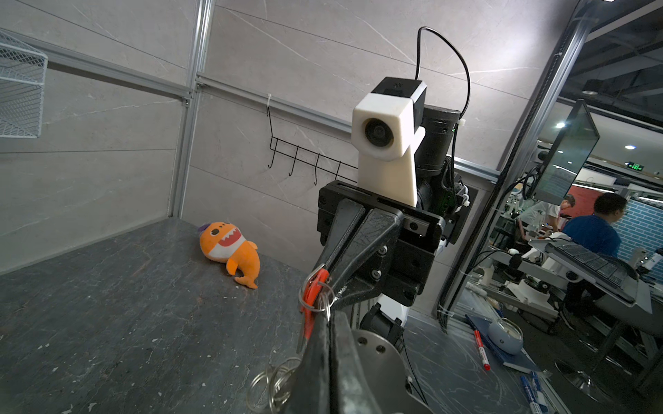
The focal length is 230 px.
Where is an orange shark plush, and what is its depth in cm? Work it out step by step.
Pixel: (226, 247)
Edges: (202, 226), (258, 272)
Size in pixels = sqrt((258 - 202)^2 + (272 - 226)^2) = 72 px
True size ≈ 21.4 cm
Distance from the camera = focal length * true size / size in pixels = 230 * 21.4 / 72 = 68.4 cm
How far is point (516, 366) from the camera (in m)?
0.663
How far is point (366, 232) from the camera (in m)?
0.154
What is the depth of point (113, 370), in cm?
37.5
